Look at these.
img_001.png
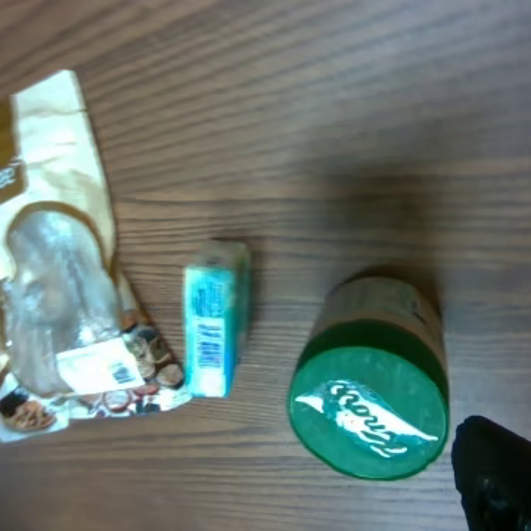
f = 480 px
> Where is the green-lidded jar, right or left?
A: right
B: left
A
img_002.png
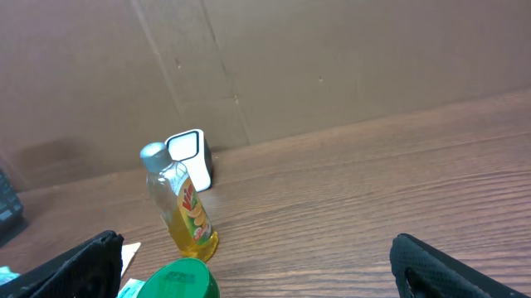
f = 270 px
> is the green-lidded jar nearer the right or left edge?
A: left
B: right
A
